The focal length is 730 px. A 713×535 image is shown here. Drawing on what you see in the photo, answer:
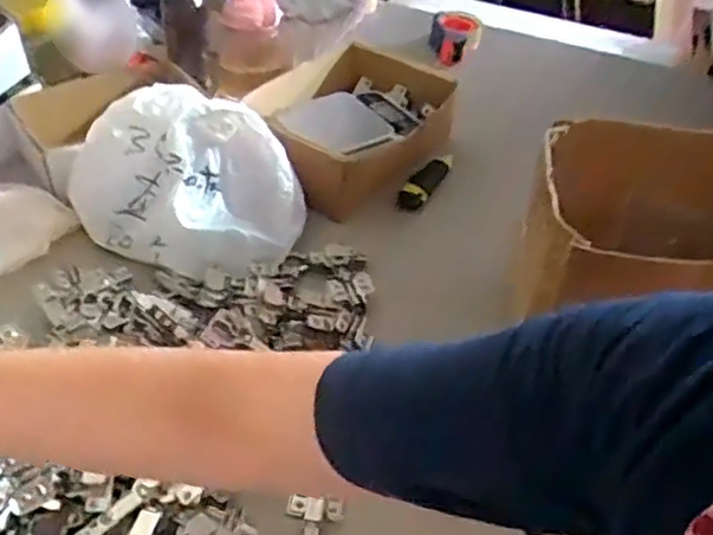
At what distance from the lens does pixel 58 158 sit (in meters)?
0.967

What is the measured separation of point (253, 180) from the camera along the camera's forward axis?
913mm

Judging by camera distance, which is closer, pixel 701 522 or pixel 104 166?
pixel 701 522

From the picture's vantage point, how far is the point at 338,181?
101.2 centimetres

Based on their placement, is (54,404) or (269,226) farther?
(269,226)

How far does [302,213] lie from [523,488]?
0.626m

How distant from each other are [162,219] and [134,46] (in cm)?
63.7

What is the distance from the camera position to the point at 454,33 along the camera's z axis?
4.816 feet

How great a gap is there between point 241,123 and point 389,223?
27.3cm

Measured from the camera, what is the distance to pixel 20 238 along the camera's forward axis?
95.2 centimetres

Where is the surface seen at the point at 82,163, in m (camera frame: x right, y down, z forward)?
(-0.333, -0.126, 0.888)

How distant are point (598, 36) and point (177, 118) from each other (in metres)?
1.209

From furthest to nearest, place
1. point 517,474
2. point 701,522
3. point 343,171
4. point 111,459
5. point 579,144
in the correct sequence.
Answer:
1. point 343,171
2. point 579,144
3. point 111,459
4. point 517,474
5. point 701,522

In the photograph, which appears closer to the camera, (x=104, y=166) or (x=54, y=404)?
(x=54, y=404)

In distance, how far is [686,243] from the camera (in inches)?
34.29

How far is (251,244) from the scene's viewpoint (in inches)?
35.50

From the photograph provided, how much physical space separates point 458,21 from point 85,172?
3.073ft

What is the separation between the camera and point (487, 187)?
1144 millimetres

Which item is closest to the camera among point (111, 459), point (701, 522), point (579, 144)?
point (701, 522)

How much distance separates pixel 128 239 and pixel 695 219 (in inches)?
26.65

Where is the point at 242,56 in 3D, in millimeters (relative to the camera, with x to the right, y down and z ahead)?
(-207, -385, 1332)

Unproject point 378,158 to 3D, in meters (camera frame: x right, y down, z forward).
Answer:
(0.032, -0.155, 1.036)

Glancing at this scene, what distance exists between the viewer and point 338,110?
1.126m
